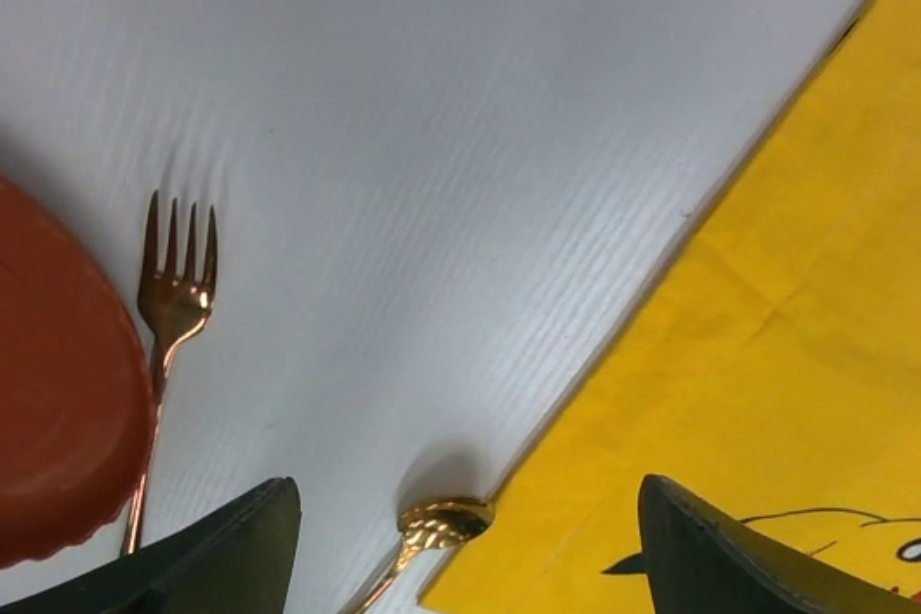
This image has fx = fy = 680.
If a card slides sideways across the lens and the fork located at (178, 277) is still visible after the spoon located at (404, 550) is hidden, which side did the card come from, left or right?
right

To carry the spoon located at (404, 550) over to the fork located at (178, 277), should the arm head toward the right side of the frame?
no

